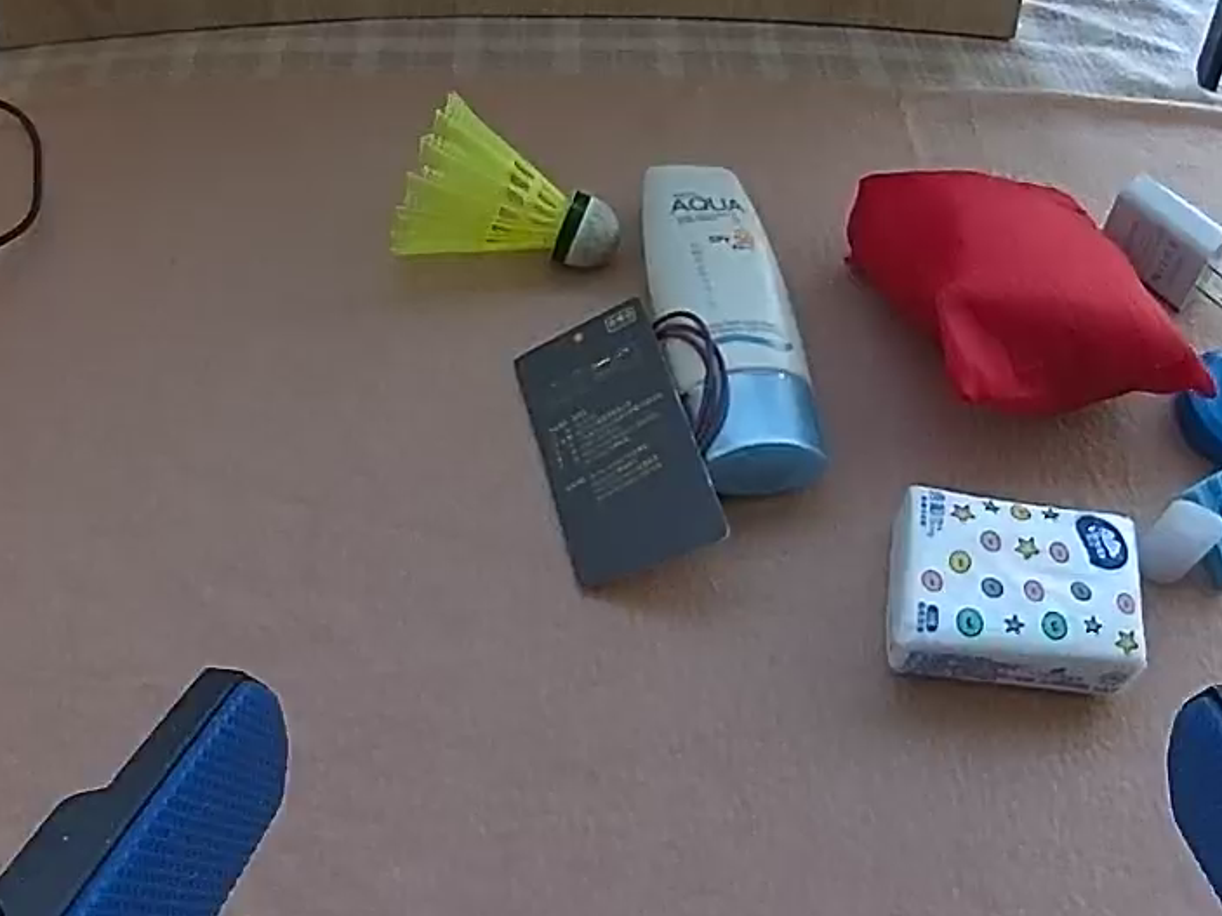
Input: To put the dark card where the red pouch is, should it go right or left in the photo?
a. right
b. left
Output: a
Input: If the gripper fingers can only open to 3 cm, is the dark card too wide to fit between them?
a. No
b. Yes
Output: b
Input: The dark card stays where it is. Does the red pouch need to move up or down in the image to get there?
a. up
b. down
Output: b
